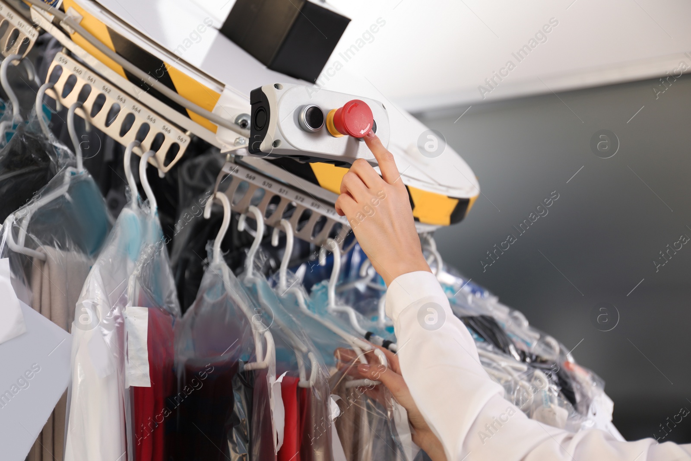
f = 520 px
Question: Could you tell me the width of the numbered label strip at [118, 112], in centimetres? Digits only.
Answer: 5.8

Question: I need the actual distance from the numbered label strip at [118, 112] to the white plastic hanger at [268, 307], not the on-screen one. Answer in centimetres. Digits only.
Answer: 34.1

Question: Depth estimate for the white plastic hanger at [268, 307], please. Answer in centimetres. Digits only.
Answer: 70.1

